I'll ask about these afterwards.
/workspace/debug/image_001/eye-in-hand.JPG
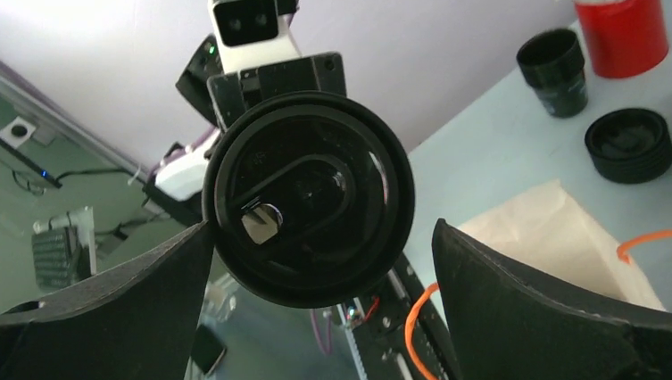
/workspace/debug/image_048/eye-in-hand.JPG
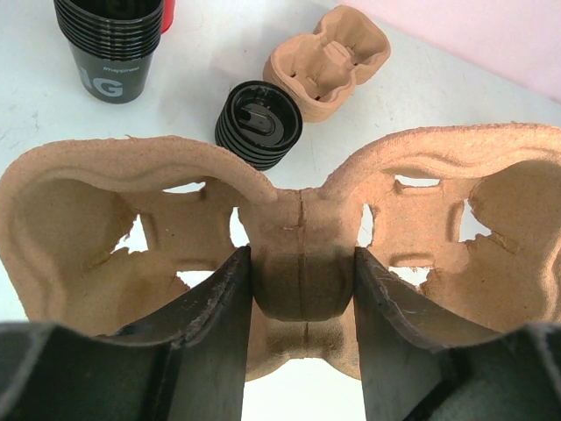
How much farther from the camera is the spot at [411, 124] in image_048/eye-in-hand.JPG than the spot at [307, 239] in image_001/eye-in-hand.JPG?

464 mm

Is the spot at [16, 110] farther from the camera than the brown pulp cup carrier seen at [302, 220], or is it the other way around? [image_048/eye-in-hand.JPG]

The spot at [16, 110]

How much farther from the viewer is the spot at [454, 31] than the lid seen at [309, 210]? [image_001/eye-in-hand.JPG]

About 659 mm

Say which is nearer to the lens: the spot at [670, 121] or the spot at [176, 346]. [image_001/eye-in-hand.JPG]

The spot at [176, 346]

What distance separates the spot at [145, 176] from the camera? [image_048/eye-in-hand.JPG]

About 115 mm

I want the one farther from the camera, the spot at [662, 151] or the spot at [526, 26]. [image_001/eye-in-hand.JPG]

The spot at [526, 26]

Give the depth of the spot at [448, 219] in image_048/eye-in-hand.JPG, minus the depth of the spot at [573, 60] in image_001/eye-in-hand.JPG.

-427 mm

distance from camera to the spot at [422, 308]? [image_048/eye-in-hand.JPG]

About 85 mm

